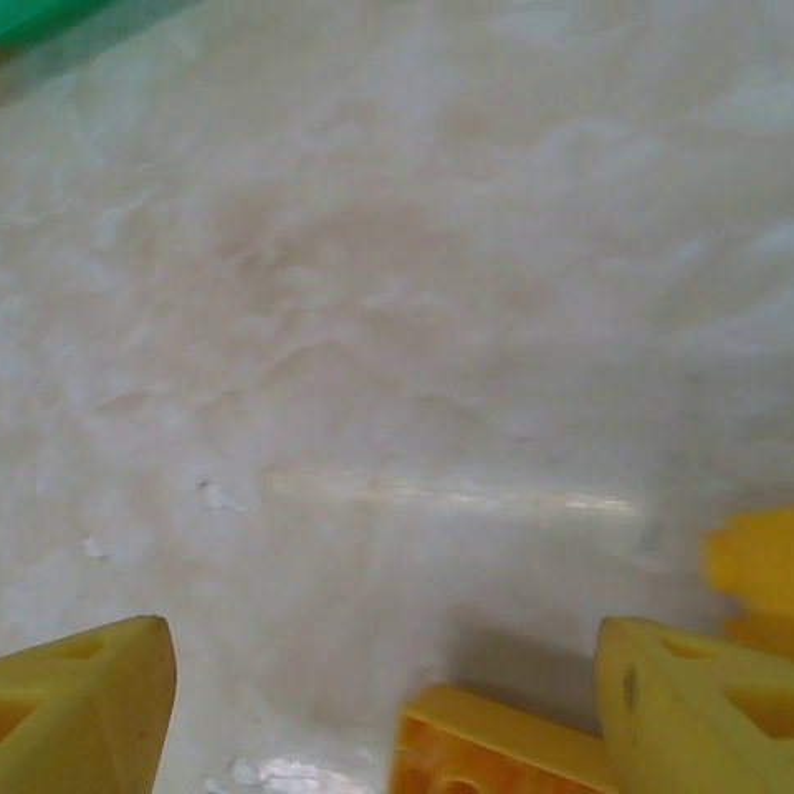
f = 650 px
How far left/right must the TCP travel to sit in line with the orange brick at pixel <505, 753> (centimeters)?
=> Best guess: 2.2 cm to the right.
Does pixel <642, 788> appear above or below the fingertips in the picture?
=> Pixel <642, 788> appears below the fingertips in the picture.
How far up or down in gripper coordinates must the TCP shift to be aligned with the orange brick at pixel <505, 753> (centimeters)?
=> It's 3.6 cm down.
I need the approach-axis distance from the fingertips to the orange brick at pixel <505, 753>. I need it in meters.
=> 0.010 m.
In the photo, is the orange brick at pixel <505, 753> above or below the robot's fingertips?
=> In the photo, the orange brick at pixel <505, 753> is below the robot's fingertips.
